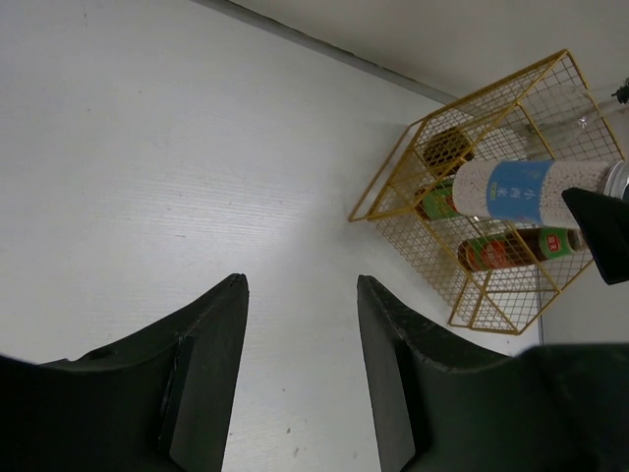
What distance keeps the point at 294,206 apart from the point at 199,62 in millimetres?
196

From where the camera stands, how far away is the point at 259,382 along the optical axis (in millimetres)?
429

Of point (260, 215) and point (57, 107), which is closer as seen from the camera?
point (57, 107)

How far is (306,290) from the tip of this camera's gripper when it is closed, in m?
0.329

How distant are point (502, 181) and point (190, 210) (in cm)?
31.4

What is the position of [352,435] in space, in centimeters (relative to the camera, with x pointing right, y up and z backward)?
(4.5, -24.8, -48.9)

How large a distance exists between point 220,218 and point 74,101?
17.5 centimetres

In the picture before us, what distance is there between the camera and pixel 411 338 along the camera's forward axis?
0.271ft

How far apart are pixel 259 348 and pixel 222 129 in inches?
9.93

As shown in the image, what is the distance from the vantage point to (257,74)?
0.470m

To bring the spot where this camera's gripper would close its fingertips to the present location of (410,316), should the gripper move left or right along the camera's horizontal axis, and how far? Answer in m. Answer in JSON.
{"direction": "right", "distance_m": 0.030}

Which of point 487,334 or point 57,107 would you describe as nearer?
point 57,107

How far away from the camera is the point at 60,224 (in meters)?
0.341

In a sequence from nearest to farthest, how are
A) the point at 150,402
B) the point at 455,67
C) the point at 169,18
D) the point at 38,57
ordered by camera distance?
the point at 150,402 < the point at 38,57 < the point at 169,18 < the point at 455,67

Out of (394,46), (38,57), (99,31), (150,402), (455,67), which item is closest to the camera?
(150,402)

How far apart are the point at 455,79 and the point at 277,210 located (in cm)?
41.1

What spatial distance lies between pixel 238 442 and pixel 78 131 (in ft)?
1.153

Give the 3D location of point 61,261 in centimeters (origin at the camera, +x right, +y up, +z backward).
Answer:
(-22.8, -1.7, -33.9)

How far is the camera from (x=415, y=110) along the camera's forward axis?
2.048 feet

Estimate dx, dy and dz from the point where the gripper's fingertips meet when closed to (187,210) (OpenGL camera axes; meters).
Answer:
(-0.131, 0.049, -0.256)

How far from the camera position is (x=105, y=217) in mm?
361

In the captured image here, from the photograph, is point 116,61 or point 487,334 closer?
point 116,61

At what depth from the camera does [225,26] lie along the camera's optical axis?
454mm

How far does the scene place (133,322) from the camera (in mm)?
366

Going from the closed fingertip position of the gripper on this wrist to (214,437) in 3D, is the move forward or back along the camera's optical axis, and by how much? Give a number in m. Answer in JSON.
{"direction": "back", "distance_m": 0.048}

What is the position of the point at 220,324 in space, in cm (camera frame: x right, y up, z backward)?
(-2.7, -2.3, -10.7)

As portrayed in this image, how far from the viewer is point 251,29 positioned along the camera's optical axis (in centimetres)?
47.2
